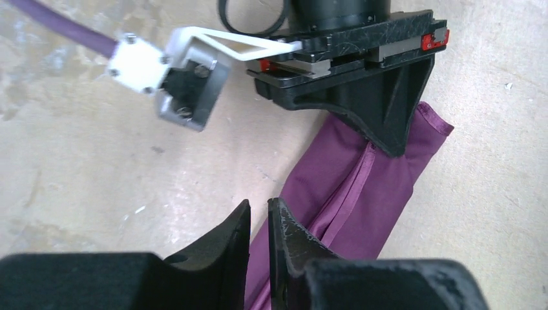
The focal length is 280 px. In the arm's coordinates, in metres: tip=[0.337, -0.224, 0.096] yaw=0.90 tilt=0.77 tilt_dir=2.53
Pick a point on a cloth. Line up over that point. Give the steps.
Cloth: pixel (347, 190)
Going straight down, the gripper lands at: (273, 181)
Offset right in the image ~ 0.057 m
Offset up in the image ~ -0.002 m
Image right, in the arm's axes = (cos(yaw), sin(yaw)) = (cos(0.90), sin(0.90)) = (0.622, 0.783)
Image up, in the arm's axes = (-sin(yaw), cos(yaw)) = (-0.783, 0.622)
Move = offset right * image right + offset up * image up = 0.057 * (0.622, 0.783) + (-0.002) * (-0.783, 0.622) = (0.037, 0.043) m
Goal = tip + move = (0.337, -0.224) + (0.037, 0.043) = (0.374, -0.181) m
Length of the move = sqrt(0.037**2 + 0.043**2) = 0.057 m
Lined up before the move (within 0.02 m)? 0.057 >= 0.02, so no
